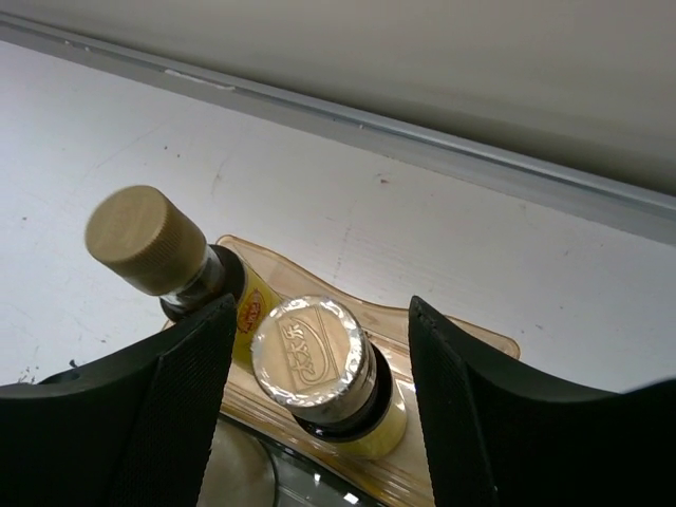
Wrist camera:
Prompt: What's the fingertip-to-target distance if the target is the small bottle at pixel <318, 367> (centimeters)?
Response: 5.3 cm

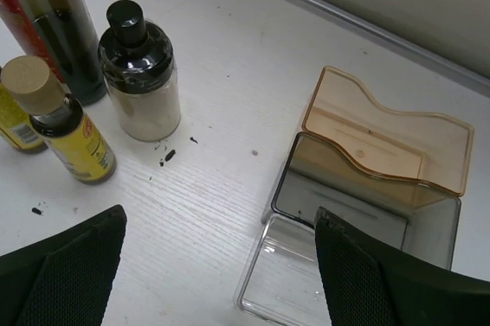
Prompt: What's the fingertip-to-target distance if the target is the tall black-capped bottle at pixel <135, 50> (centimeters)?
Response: 16.5 cm

